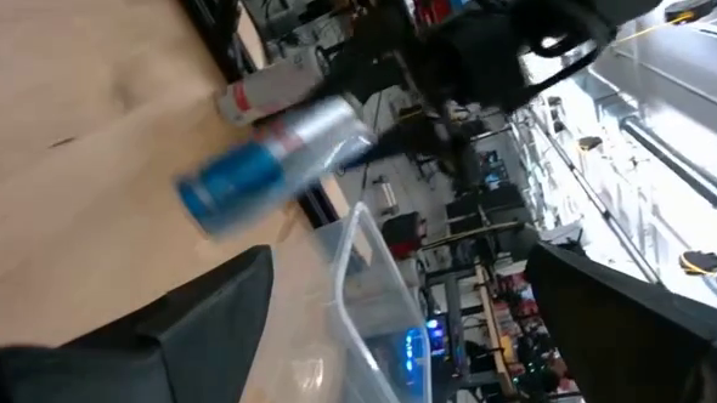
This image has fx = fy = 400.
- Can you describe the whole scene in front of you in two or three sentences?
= The view is tilted, with a light wooden table on the left and a cluttered workshop-like room behind it. A blurry blue and silver can, another pale cylindrical item with a red mark and a clear plastic container are near the table's edge. Dark gripper fingers show at the bottom and right, and bright light comes in from the right.
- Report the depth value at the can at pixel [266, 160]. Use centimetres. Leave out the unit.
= 25.6
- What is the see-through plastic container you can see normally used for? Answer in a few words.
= Holding or storing things
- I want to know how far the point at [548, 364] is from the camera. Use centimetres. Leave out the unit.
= 289.7
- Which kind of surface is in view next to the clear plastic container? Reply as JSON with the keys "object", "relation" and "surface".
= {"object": "clear plastic container", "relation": "next to", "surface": "light wooden tabletop"}
